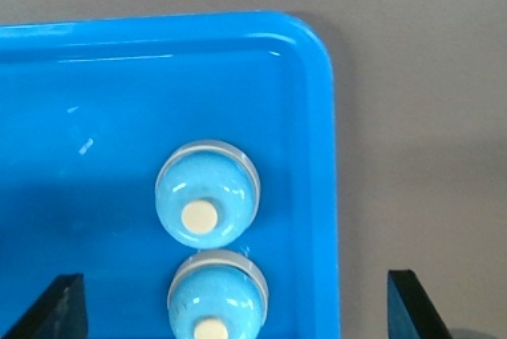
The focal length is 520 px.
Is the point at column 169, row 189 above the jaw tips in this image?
Yes
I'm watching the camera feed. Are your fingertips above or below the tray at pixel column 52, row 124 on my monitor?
Below
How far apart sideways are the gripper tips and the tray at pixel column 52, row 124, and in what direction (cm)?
Left: 12.3 centimeters
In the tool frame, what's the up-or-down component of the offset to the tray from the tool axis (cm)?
Up: 2.3 centimeters
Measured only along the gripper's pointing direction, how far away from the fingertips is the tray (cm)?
16.0 centimeters
